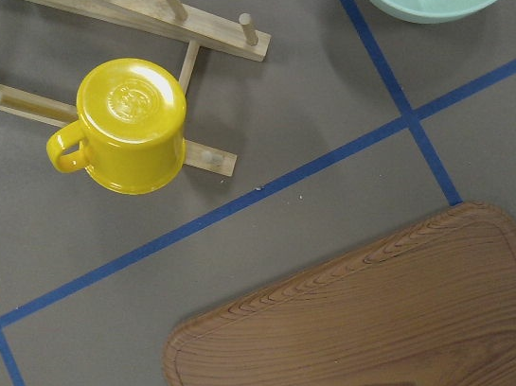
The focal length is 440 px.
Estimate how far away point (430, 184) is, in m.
0.352
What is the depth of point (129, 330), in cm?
37.3
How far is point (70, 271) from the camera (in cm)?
38.1
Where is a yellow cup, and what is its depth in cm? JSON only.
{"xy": [127, 132], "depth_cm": 26.4}
